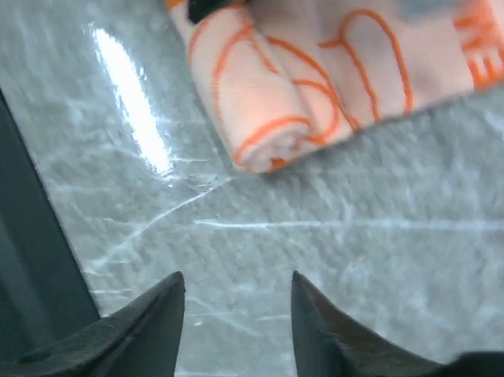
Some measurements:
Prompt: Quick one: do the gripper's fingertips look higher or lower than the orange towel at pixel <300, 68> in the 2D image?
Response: In the 2D image, the gripper's fingertips appear lower than the orange towel at pixel <300, 68>.

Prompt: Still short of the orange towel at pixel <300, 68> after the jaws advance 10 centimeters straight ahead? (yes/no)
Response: yes

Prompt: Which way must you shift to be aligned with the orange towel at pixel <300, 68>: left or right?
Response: It's right for the orange towel at pixel <300, 68>.

